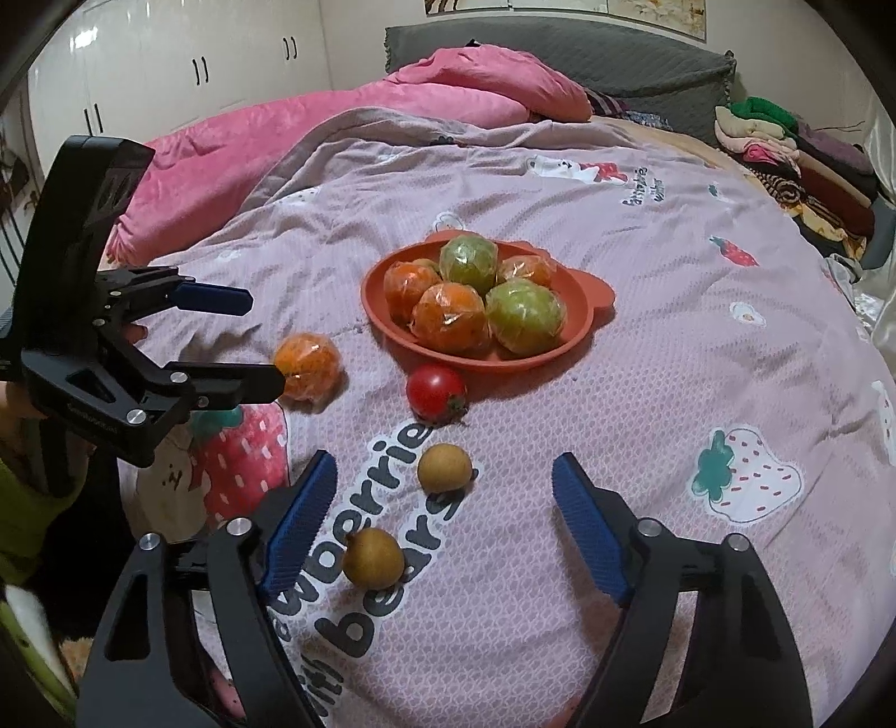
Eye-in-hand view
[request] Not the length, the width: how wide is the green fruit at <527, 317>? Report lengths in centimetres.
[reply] 4.5 centimetres
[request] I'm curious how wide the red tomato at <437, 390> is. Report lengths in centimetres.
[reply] 3.0 centimetres
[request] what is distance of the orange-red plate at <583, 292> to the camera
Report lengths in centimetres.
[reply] 20.6 centimetres
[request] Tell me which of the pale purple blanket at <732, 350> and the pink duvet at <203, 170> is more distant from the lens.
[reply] the pink duvet
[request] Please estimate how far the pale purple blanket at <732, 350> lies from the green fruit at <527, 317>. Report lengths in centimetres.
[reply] 14.9 centimetres
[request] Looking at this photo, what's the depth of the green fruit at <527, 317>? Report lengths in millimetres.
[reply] 176 millimetres
